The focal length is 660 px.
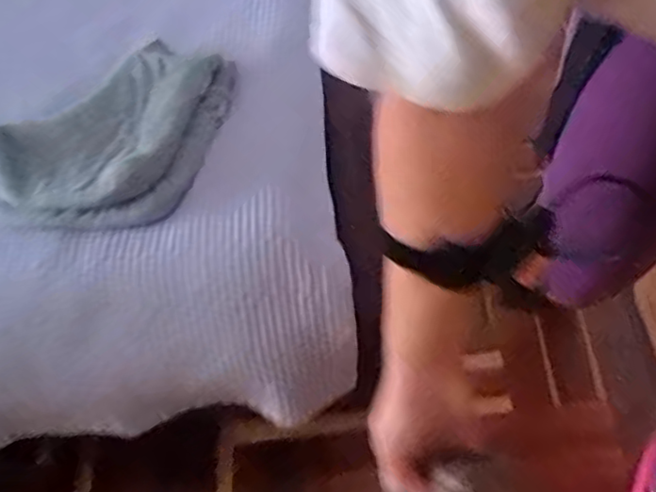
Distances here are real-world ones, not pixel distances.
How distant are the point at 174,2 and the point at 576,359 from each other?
105.9 cm

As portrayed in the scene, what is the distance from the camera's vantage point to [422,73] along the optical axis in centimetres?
34.0

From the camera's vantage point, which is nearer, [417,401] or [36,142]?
[417,401]

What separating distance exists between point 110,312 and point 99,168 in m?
0.181

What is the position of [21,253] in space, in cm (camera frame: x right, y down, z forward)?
(-36.6, 0.8, 82.3)

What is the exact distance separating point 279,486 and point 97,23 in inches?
36.43

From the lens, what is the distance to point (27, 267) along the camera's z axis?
818 millimetres

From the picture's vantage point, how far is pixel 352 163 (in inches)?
35.71

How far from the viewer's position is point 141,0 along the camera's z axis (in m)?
1.352

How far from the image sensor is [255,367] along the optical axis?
0.801 meters

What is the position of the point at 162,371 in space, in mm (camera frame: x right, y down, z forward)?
(-200, 154, 824)

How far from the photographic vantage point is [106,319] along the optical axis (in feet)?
2.594

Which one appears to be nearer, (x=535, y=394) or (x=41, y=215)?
(x=41, y=215)

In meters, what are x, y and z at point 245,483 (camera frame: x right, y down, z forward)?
(-0.125, 0.363, 1.023)

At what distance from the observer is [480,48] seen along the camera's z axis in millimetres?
297

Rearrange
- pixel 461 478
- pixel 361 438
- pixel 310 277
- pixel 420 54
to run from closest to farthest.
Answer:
pixel 420 54 < pixel 461 478 < pixel 310 277 < pixel 361 438

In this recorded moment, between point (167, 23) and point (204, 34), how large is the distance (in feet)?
0.254

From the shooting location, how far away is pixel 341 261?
2.579ft

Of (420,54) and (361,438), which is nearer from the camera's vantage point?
(420,54)

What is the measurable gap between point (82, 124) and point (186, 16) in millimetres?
629

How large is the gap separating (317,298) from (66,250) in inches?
12.11

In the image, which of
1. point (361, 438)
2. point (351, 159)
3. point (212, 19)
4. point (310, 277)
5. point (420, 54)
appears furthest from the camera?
point (212, 19)

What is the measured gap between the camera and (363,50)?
0.344 m
